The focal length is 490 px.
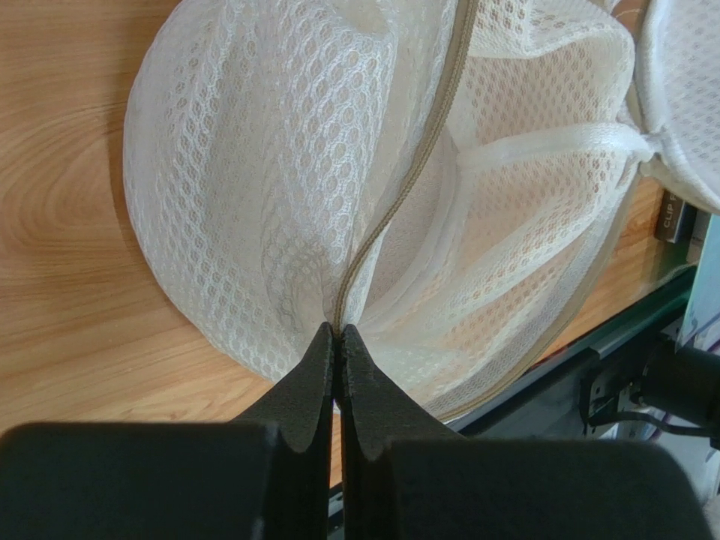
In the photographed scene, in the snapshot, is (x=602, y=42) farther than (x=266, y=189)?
Yes

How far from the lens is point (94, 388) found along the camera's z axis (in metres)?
0.169

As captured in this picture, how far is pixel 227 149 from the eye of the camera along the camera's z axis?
0.142m

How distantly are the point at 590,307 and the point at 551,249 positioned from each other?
9.36 inches

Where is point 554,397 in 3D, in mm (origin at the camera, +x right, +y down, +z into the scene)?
(148, 98, 375)

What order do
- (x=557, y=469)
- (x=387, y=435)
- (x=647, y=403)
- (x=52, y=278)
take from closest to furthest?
1. (x=557, y=469)
2. (x=387, y=435)
3. (x=52, y=278)
4. (x=647, y=403)

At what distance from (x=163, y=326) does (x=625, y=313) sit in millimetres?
383

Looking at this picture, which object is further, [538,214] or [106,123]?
[538,214]

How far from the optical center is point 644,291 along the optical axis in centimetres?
43.1

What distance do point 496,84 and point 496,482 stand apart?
0.561 feet

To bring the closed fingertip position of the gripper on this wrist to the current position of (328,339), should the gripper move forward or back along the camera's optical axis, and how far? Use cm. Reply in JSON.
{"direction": "back", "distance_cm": 2.0}

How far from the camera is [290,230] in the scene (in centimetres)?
13.8

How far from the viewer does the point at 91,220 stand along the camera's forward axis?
6.14 inches

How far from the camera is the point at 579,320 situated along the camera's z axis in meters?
0.374

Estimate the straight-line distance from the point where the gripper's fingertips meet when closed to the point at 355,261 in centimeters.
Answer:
2.9

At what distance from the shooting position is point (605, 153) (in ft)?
0.547

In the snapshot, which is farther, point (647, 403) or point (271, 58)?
point (647, 403)

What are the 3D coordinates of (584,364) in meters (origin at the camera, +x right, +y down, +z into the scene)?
(0.177, 0.074, 0.389)

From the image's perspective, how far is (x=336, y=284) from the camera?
0.137 meters

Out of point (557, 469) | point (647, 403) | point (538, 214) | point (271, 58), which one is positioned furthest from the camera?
point (647, 403)

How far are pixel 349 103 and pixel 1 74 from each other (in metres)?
0.099

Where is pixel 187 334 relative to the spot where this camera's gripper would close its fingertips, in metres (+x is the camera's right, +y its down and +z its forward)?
(-0.060, 0.004, 0.037)

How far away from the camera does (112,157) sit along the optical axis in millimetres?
155

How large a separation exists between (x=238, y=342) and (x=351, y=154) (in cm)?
7.3

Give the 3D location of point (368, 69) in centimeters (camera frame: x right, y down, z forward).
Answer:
(0.2, -5.3, 12.8)

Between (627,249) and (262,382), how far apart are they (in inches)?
12.52

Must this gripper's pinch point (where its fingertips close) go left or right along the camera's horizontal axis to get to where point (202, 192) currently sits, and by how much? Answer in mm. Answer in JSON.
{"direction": "left", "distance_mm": 42}
